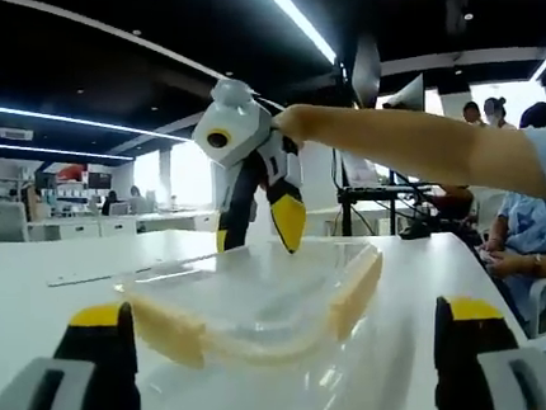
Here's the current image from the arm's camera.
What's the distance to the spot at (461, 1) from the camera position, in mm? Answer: 1861 mm
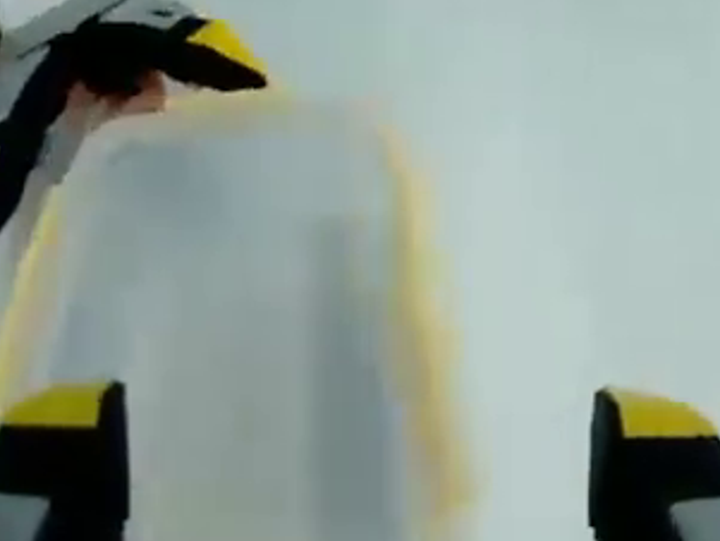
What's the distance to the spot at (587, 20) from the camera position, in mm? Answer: 359 mm
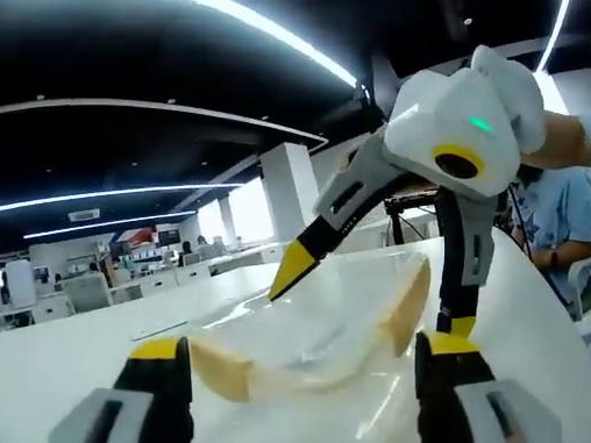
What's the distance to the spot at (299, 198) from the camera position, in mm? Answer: 4633 mm
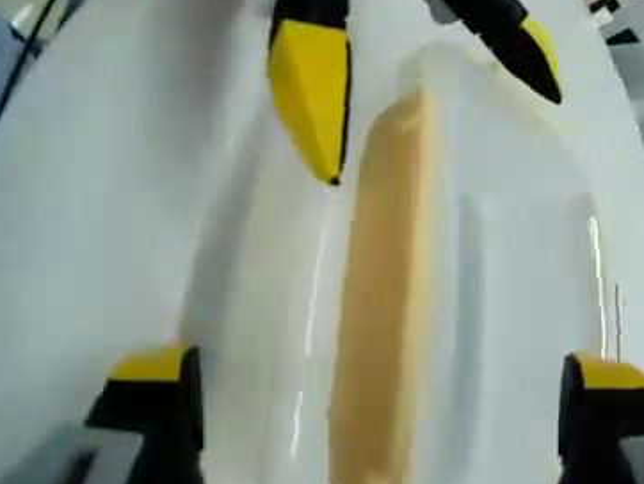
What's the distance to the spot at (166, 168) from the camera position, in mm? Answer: 138 mm
